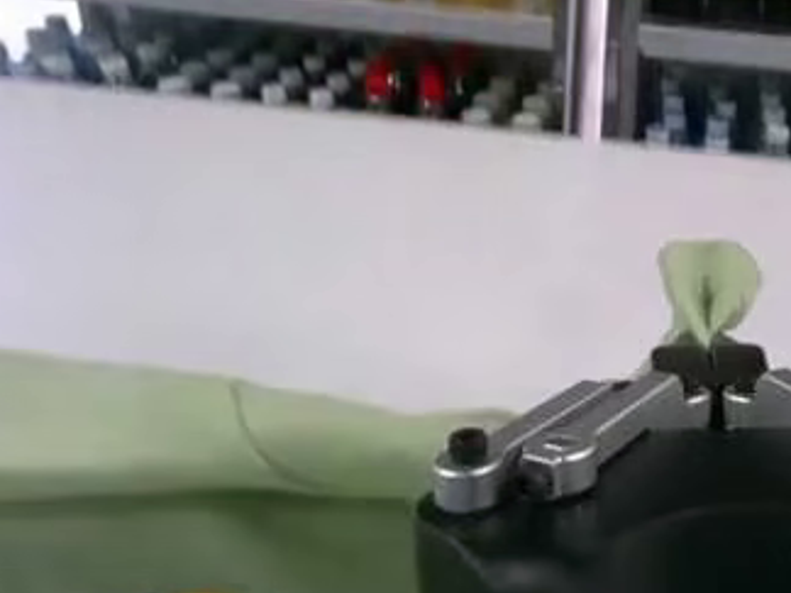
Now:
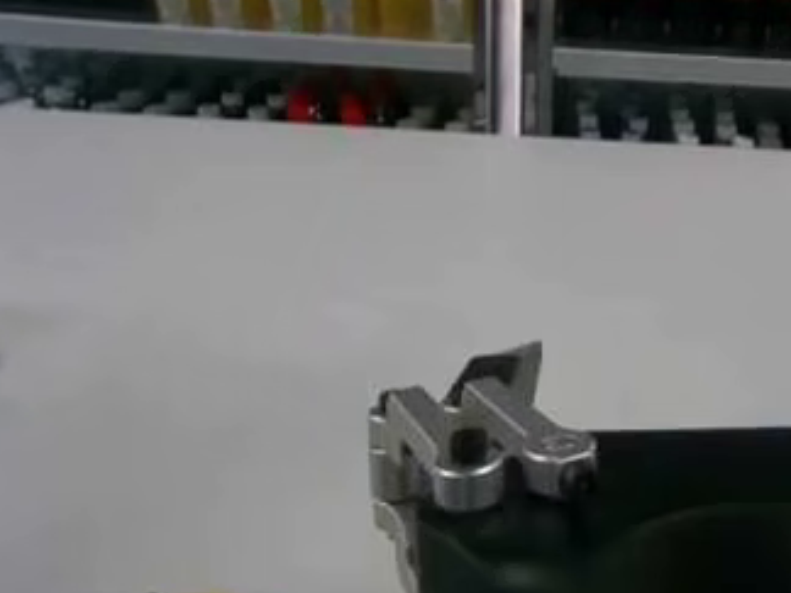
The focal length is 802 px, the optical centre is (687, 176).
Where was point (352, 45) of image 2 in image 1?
[432, 15]
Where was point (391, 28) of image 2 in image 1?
out of view
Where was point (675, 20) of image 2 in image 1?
[770, 0]
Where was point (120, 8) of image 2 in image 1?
out of view
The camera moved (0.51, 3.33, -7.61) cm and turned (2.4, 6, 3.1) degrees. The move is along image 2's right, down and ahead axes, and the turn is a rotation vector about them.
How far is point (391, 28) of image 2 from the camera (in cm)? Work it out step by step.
In image 1: out of view, so can't triangulate
Depth by eye: about 111.1 cm
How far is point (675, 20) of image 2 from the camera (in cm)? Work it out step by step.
In image 1: (770, 0)
Lens distortion: small
With the camera's turn undone = (770, 0) rotated by (-2.4, -6, -3.1) degrees = (677, 34)
Parallax in y = 34 - 20 = 14 px
Pixels from centre = 34 - 176 = -142 px
Depth = (focal length * move down - pixels from centre * move ahead) / parallax = (802 * 3.33 - (-142) * (-7.61)) / 14 = (2670.66 - 1080.62) / 14 = 1590.04 / 14 = 113.6 cm
